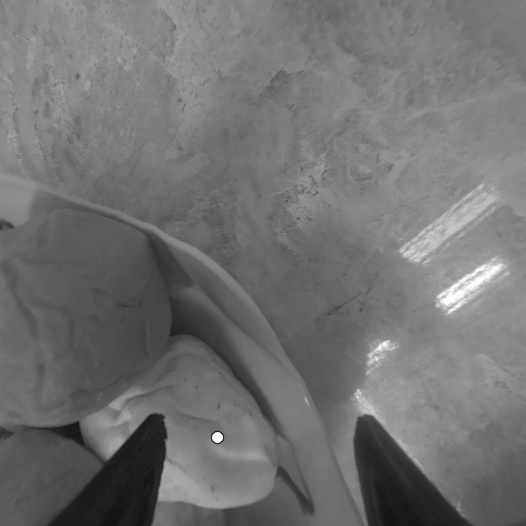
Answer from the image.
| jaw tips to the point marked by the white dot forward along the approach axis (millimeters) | 13 |
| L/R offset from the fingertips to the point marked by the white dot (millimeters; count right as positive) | -15 |
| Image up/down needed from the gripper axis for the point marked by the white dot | down |
